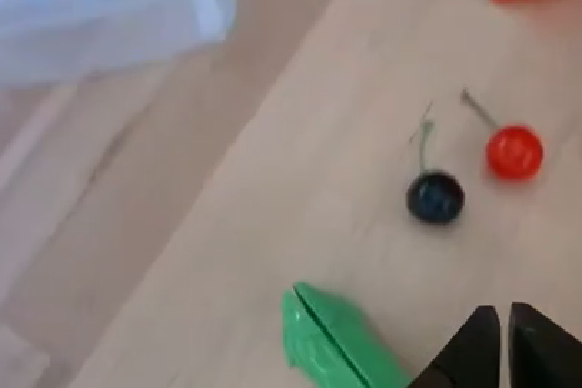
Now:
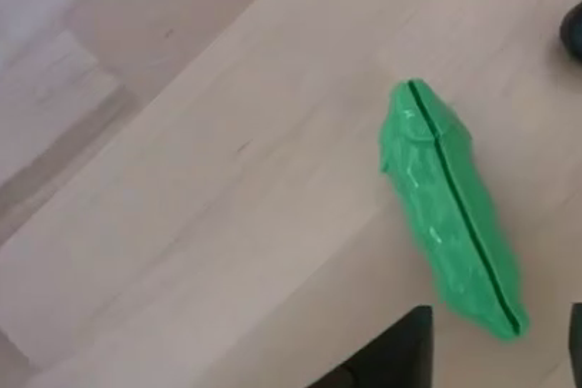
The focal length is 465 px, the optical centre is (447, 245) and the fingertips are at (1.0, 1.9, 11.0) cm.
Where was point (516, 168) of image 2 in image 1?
[411, 319]
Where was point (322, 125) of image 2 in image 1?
[236, 339]
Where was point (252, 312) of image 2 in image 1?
out of view
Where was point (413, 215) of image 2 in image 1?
out of view
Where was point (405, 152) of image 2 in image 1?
[305, 346]
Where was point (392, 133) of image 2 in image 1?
[291, 335]
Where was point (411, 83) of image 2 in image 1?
[296, 290]
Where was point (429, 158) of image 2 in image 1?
[324, 346]
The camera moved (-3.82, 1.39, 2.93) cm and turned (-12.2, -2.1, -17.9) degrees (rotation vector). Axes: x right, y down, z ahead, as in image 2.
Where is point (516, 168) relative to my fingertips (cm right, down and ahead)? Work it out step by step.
Match in image 1: (411, 319)
Lens distortion: small
Without the rotation = (411, 319) rotated by (12.2, 2.1, 17.9) degrees = (423, 209)
Shift in x = 423 - 516 = -93 px
Pixels from centre = 423 - 447 = -24 px
Depth = (focal length · move right - pixels from centre · move ahead) / shift = (465 · (-3.82) - (-24) · 2.93) / (-93) = (-1776.3 - (-70.32)) / (-93) = -1705.98 / (-93) = 18.3 cm
Right of the camera = (x - centre x) · depth / focal length = (516 - 447) · 18.3 / 465 = 2.7 cm
Down from the camera = (y - centre y) · depth / focal length = (168 - 245) · 18.3 / 465 = -3.0 cm
Offset = (right, down, depth) - fingertips = (2.7, -3.0, 18.3) - (1.0, 1.9, 11.0) = (1.7, -4.9, 7.3) cm
Between the fingers? no
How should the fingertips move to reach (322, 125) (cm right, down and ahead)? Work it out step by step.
Match in image 1: (236, 339)
Lens distortion: small
Without the rotation = (236, 339) rotated by (12.2, 2.1, 17.9) degrees = (254, 175)
Shift in x = 254 - 322 = -68 px
Pixels from centre = 254 - 447 = -193 px
Depth = (focal length · move right - pixels from centre · move ahead) / shift = (465 · (-3.82) - (-193) · 2.93) / (-68) = (-1776.3 - (-565.49)) / (-68) = -1210.81 / (-68) = 17.8 cm
Right of the camera = (x - centre x) · depth / focal length = (322 - 447) · 17.8 / 465 = -4.8 cm
Down from the camera = (y - centre y) · depth / focal length = (125 - 245) · 17.8 / 465 = -4.6 cm
Offset = (right, down, depth) - fingertips = (-4.8, -4.6, 17.8) - (1.0, 1.9, 11.0) = (-5.8, -6.5, 6.8) cm
Between the fingers? no
